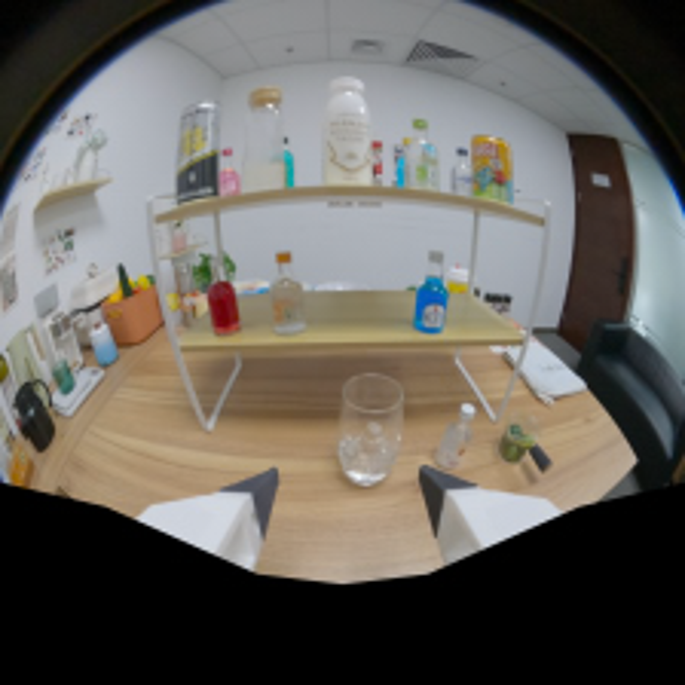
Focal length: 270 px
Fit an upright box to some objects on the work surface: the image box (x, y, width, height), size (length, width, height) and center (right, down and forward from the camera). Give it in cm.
clear drinking glass: [339, 373, 65, 113]; [6.7, 6.3, 13.5]; [3.1, 11.1, 28.8] cm

